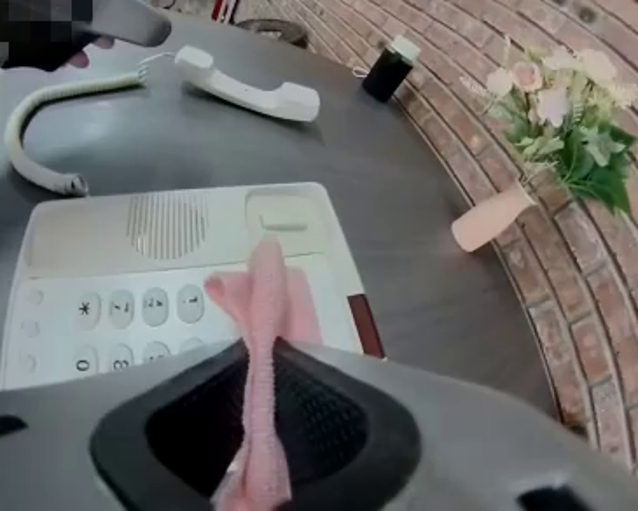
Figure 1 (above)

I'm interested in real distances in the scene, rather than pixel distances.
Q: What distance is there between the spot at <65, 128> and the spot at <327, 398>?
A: 298 mm
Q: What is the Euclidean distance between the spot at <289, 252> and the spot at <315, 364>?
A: 81 mm
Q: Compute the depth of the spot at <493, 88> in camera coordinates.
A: 273 mm
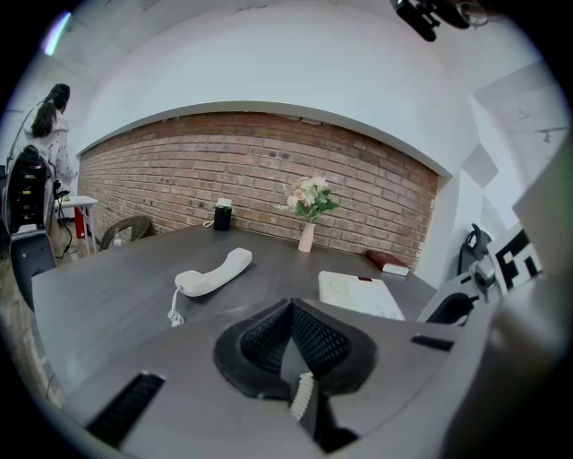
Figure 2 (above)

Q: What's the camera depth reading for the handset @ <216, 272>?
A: 273 mm
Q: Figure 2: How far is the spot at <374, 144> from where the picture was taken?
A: 633 mm
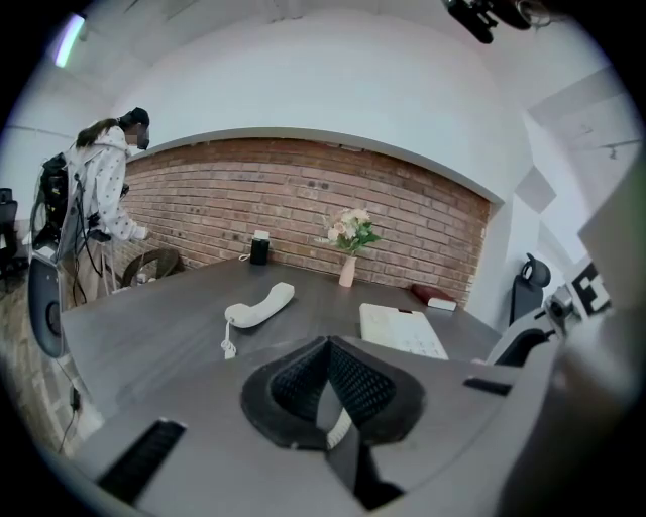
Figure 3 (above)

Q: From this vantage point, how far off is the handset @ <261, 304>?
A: 332 mm
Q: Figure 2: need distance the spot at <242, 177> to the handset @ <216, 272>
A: 593 mm
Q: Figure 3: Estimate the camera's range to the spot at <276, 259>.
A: 814 mm
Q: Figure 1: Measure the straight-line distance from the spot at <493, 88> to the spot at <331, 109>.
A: 266 mm
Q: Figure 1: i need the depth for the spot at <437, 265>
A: 362 mm
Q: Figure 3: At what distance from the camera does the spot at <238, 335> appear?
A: 240 mm
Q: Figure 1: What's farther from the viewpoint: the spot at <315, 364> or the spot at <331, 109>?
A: the spot at <331, 109>
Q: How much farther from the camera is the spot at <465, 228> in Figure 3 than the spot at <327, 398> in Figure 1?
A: 640 mm
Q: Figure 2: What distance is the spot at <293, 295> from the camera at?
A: 286 mm
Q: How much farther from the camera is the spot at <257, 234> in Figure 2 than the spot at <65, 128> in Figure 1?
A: 568 mm
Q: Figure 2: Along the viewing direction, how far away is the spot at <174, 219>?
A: 771 mm
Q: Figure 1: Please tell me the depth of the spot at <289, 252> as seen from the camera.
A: 160 mm
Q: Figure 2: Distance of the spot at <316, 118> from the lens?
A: 578 mm
